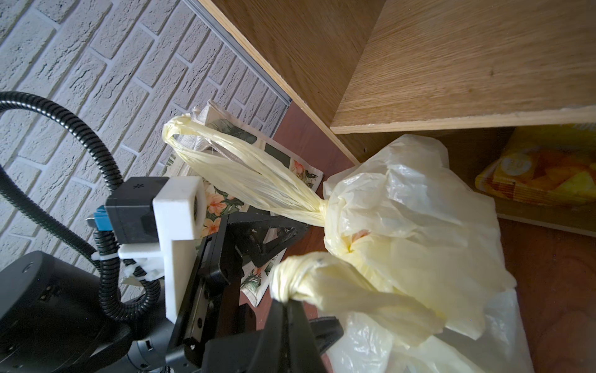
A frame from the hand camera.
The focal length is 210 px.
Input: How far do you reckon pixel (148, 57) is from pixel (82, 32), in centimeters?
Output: About 12.7 centimeters, straight-line.
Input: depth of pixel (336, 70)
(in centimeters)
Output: Pixel (336, 70) sits about 21.6 centimeters away.
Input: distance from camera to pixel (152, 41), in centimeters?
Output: It's about 54.2 centimeters away.
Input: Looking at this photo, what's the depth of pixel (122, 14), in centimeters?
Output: Close to 50.0 centimeters.
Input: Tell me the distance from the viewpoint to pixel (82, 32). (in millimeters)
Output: I'd estimate 469 millimeters.
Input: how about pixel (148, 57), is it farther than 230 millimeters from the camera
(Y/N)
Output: Y.
